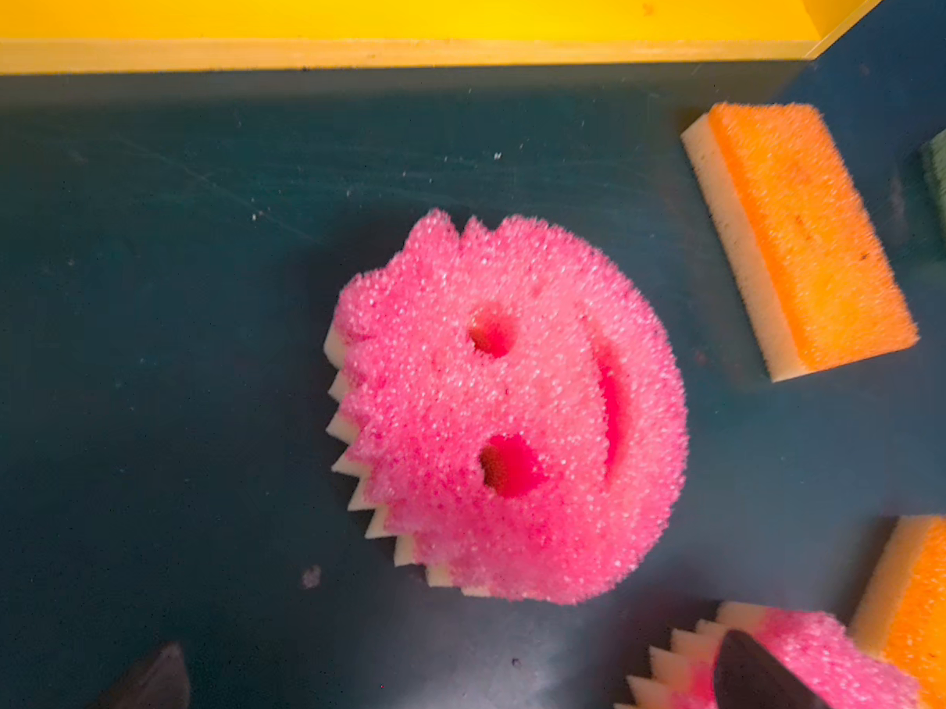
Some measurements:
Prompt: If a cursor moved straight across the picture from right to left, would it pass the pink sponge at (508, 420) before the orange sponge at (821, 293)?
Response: no

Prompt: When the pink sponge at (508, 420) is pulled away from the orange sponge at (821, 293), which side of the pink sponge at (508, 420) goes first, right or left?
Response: left

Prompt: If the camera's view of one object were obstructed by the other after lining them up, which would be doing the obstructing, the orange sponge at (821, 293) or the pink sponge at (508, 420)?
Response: the pink sponge

